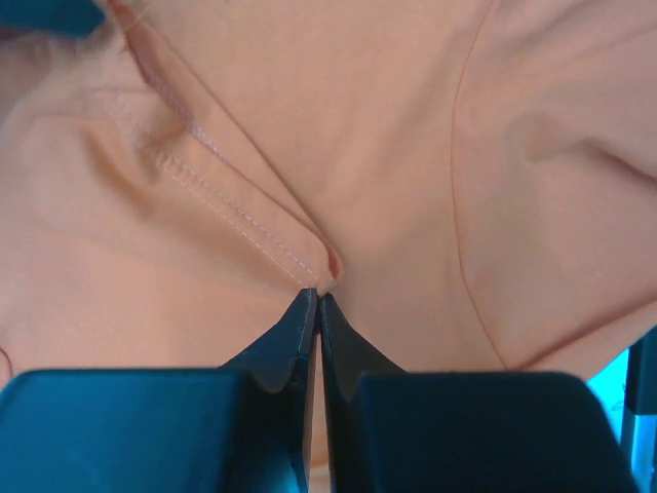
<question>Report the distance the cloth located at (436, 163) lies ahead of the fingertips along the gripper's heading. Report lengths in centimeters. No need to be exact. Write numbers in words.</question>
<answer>five centimetres</answer>
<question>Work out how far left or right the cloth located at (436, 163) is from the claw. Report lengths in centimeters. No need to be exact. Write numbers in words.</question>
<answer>right by five centimetres</answer>
